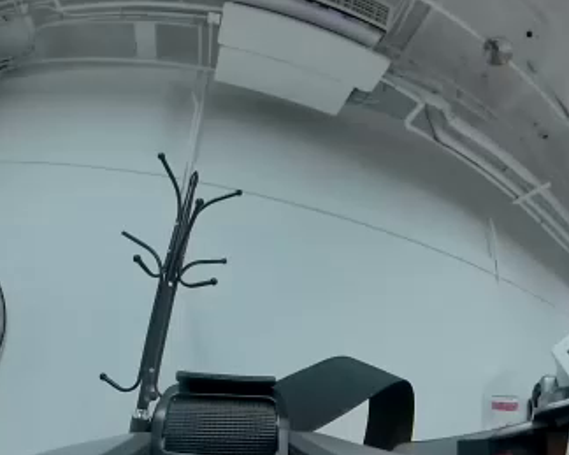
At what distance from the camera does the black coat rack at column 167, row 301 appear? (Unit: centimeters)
70.8 cm.
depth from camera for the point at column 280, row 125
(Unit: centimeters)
217.0 cm.
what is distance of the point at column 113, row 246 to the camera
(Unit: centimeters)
128.5 cm.
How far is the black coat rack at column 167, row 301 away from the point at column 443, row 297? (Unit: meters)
2.021 m.
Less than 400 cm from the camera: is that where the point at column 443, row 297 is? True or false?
True.
